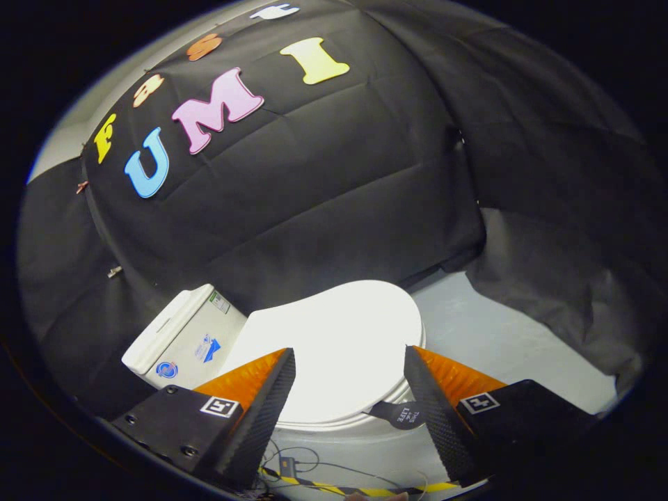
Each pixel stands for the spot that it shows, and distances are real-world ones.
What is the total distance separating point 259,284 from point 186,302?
18.65 inches

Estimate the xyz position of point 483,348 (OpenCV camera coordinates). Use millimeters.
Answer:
(456, 353, 514)

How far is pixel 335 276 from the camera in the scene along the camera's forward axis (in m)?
1.01

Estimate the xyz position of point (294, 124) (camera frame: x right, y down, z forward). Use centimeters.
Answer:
(-15.1, -51.5, 67.5)

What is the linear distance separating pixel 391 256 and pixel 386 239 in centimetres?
9.7

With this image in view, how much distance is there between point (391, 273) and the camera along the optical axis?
39.55 inches

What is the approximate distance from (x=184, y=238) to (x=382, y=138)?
99.9cm

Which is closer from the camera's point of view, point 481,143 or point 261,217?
point 481,143

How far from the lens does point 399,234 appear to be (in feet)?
2.95

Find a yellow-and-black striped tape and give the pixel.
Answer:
(346, 491)

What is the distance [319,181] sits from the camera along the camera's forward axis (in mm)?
791

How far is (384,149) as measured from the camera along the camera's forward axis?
721mm

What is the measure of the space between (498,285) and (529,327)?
1.002ft

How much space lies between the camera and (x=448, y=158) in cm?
72.5

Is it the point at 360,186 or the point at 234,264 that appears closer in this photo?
the point at 360,186

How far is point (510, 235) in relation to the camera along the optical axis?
69.3cm

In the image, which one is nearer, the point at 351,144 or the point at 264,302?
the point at 351,144

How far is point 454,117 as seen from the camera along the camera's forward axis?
578 mm
